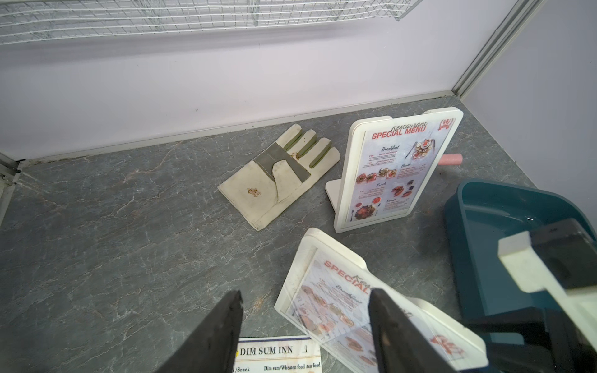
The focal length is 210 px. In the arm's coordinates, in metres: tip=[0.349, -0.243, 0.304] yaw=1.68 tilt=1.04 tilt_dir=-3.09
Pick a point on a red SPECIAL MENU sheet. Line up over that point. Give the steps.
Red SPECIAL MENU sheet: at (401, 149)
Where the gripper would land: (284, 320)
Gap right in the picture ≈ 0.160 m
Gap up in the picture ≈ 0.198 m
Picture right, in the arm's axes = (cos(yaw), sin(yaw)) = (cos(1.68), sin(1.68)) = (-0.109, 0.994)
Picture up, in the arm's axes = (-sin(yaw), cos(yaw)) = (-0.994, -0.109)
Move = gap right × picture right + gap up × picture up = 0.160 × (-0.109, 0.994) + 0.198 × (-0.994, -0.109) = (-0.214, 0.137) m
Target = tip + move = (0.349, -0.243) + (-0.214, 0.137) = (0.135, -0.106) m
Distance to move = √((-0.214)² + 0.137²) = 0.254 m
Lined up to begin with (within 0.02 m)? 0.254 ≥ 0.02, so no
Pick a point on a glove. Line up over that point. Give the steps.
Glove: at (274, 179)
Where the gripper would land: (284, 320)
Gap right in the picture ≈ -0.031 m
Gap up in the picture ≈ 0.245 m
Picture right, in the arm's axes = (cos(yaw), sin(yaw)) = (cos(1.68), sin(1.68)) = (-0.109, 0.994)
Picture up, in the arm's axes = (-sin(yaw), cos(yaw)) = (-0.994, -0.109)
Move = gap right × picture right + gap up × picture up = -0.031 × (-0.109, 0.994) + 0.245 × (-0.994, -0.109) = (-0.240, -0.058) m
Target = tip + move = (0.349, -0.243) + (-0.240, -0.058) = (0.109, -0.301) m
Distance to move = √((-0.240)² + (-0.058)²) = 0.247 m
Lined up to begin with (within 0.02 m)? 0.247 ≥ 0.02, so no
